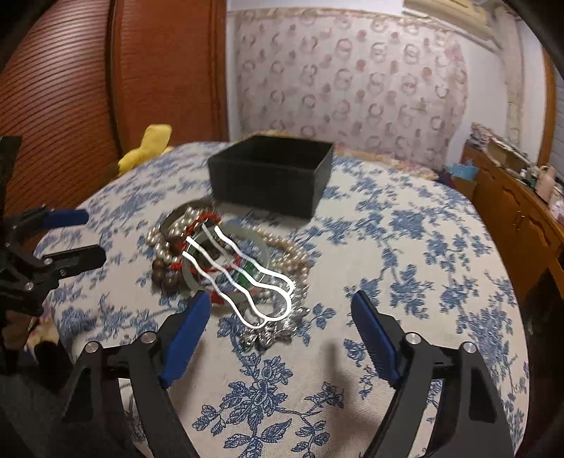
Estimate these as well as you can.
### Check whether the distance from the camera to point (363, 80) is below 700 millimetres.
no

### Point (191, 148) vs point (450, 297), which is nearer the lens?
point (450, 297)

### Is point (329, 284) nearer to the camera than point (397, 179), or the other way round?
point (329, 284)

### Point (213, 134) is how far from the camera?
around 1280 millimetres

### Tell me the distance from the viewpoint to point (249, 305).
around 155 millimetres

